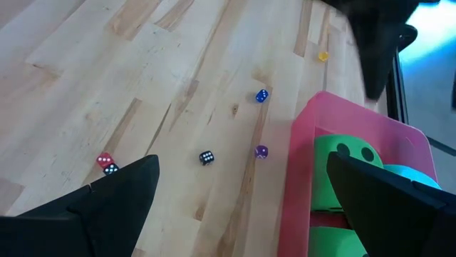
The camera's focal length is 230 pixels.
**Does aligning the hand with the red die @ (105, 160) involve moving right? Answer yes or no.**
No

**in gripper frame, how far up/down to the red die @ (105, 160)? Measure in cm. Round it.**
For the arm to point straight at the red die @ (105, 160), its up/down shift in the gripper's frame is 6 cm down.

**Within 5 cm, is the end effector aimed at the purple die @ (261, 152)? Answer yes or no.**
No

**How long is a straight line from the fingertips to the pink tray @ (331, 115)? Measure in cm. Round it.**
The pink tray sits 27 cm from the gripper's fingertips.

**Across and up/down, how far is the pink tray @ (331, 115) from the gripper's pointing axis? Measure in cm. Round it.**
Aligning the claw with the pink tray @ (331, 115) in the end effector's frame takes 14 cm to the right and 4 cm down.

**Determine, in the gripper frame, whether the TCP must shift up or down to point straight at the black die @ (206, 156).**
In gripper coordinates, pointing straight at the black die @ (206, 156) requires the gripper to move down.

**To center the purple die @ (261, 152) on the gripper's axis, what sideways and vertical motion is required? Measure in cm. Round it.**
Aligning the claw with the purple die @ (261, 152) in gripper coordinates takes 4 cm to the right and 8 cm down.

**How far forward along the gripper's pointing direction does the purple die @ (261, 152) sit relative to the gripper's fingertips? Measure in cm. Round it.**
The forward offset of the purple die @ (261, 152) from the gripper's fingertips along the approach axis is 18 cm.

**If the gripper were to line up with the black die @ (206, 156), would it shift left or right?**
With the gripper as reference, the black die @ (206, 156) sits to the left.

